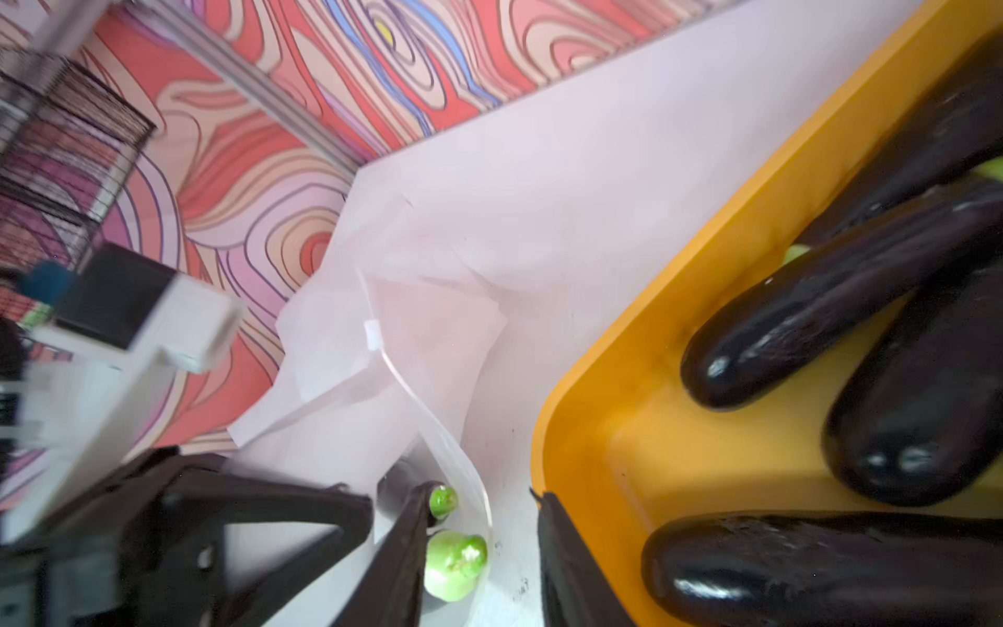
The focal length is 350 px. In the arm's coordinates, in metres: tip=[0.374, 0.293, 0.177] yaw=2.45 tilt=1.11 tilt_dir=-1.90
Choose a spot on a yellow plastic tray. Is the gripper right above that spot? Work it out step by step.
Yellow plastic tray: at (642, 460)
Where the gripper would land: (642, 523)
Error right in the picture ~ 0.007 m
Error up in the picture ~ 0.033 m
Picture right, in the arm's axes = (cos(yaw), sin(yaw)) = (cos(2.45), sin(2.45)) = (-0.770, 0.638)
Picture up, in the arm's axes = (-sin(yaw), cos(yaw)) = (-0.638, -0.770)
Move = error right * picture right + error up * picture up = 0.007 * (-0.770, 0.638) + 0.033 * (-0.638, -0.770) = (-0.026, -0.021) m
Goal = tip + move = (0.374, 0.293) + (-0.026, -0.021) = (0.348, 0.272) m
Distance to move = sqrt((-0.026)**2 + (-0.021)**2) = 0.033 m
Lined up (within 0.02 m)? 0.033 >= 0.02, so no
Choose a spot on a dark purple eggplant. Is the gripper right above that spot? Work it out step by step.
Dark purple eggplant: at (900, 177)
Where the gripper would land: (642, 523)
Error right in the picture ~ 0.156 m
Error up in the picture ~ 0.134 m
Picture right, in the arm's axes = (cos(yaw), sin(yaw)) = (cos(2.45), sin(2.45)) = (-0.770, 0.638)
Picture up, in the arm's axes = (-sin(yaw), cos(yaw)) = (-0.638, -0.770)
Move = error right * picture right + error up * picture up = 0.156 * (-0.770, 0.638) + 0.134 * (-0.638, -0.770) = (-0.206, -0.004) m
Goal = tip + move = (0.374, 0.293) + (-0.206, -0.004) = (0.168, 0.289) m
Distance to move = sqrt((-0.206)**2 + (-0.004)**2) = 0.206 m
Lined up (within 0.02 m)? 0.206 >= 0.02, so no
